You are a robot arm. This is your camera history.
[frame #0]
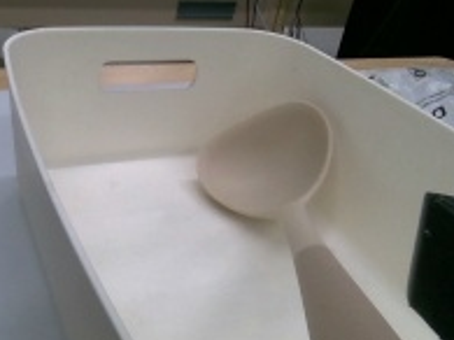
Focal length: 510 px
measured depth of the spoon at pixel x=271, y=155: 13.3 inches
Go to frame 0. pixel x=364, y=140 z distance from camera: 12.3 inches
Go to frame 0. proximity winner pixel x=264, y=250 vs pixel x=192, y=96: Pixel x=264, y=250
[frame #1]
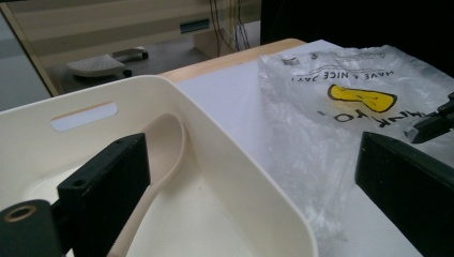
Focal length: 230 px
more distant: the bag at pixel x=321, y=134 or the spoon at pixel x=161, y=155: The bag
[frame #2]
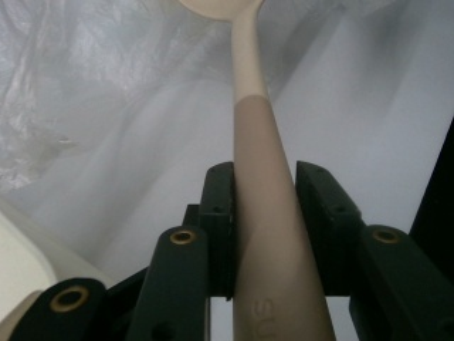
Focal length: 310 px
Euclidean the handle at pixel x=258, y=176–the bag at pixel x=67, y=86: 9.5 inches
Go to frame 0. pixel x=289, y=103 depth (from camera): 13.3 inches
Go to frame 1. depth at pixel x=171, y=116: 10.6 inches
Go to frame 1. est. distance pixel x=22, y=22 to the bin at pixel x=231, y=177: 53.0 inches
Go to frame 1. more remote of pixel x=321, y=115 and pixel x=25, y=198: Pixel x=321, y=115
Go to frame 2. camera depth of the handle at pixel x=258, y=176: 3.7 inches
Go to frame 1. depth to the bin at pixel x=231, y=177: 8.5 inches
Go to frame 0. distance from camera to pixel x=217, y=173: 13.2 inches
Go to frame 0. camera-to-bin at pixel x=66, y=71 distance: 11.6 inches
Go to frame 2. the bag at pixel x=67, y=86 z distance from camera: 10.5 inches
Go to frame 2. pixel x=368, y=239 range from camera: 2.7 inches
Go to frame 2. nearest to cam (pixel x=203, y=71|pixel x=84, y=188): Pixel x=84, y=188
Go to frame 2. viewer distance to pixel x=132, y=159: 9.1 inches
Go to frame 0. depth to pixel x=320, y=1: 70.7 inches
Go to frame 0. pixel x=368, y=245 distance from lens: 12.4 inches
